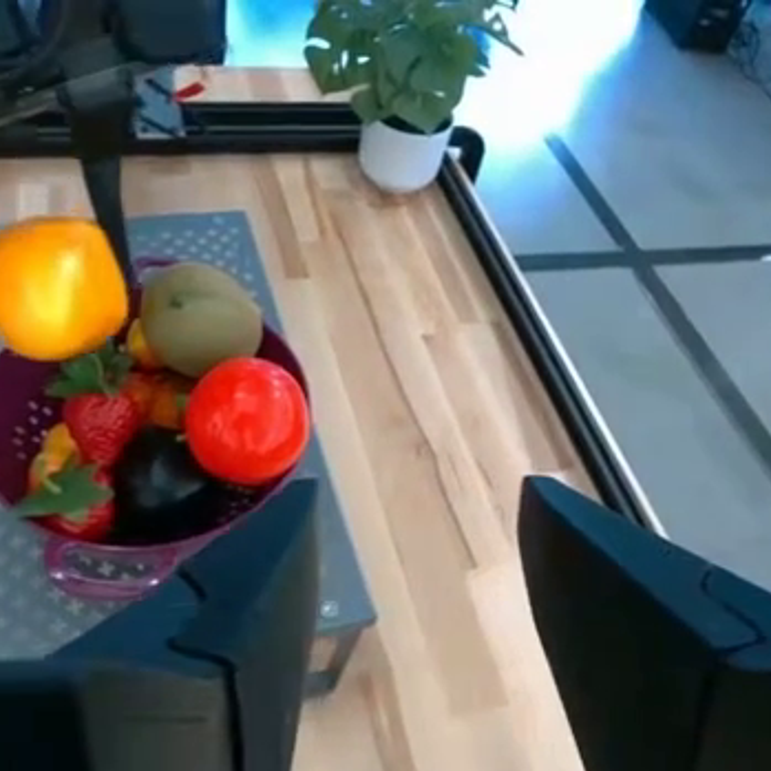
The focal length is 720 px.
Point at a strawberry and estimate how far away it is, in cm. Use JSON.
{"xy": [69, 504], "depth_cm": 28.8}
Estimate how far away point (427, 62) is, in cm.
63.8
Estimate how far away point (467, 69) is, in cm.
64.4
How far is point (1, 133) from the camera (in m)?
0.715
